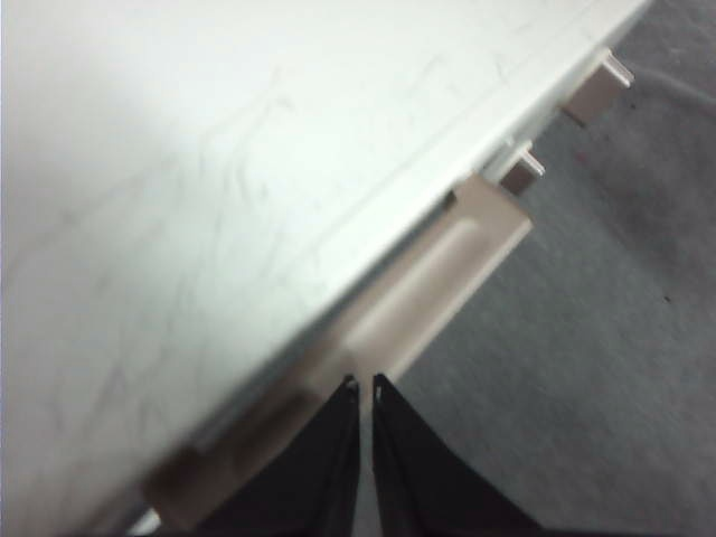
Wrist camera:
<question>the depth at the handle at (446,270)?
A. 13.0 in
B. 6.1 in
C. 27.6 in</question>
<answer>B.</answer>
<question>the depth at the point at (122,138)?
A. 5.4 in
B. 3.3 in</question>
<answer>A.</answer>
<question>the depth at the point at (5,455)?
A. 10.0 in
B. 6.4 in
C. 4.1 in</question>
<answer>C.</answer>
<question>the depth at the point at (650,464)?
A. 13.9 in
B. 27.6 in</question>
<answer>A.</answer>
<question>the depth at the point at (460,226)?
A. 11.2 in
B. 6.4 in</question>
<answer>B.</answer>
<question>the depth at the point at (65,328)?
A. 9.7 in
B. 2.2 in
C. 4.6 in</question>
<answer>C.</answer>
